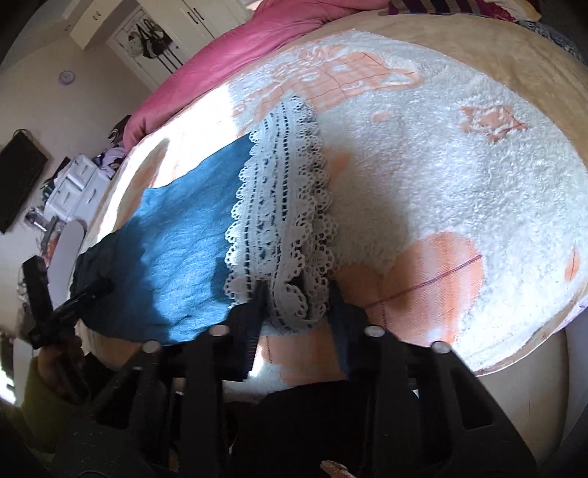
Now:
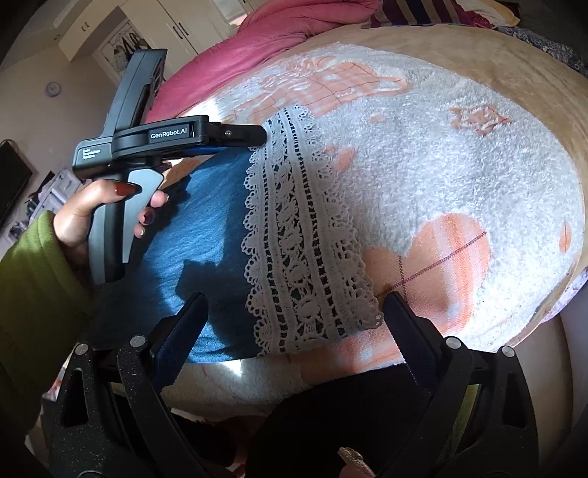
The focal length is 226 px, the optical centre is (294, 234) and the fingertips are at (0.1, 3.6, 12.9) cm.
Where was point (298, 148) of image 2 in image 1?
[286, 142]
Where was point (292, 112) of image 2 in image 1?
[288, 105]
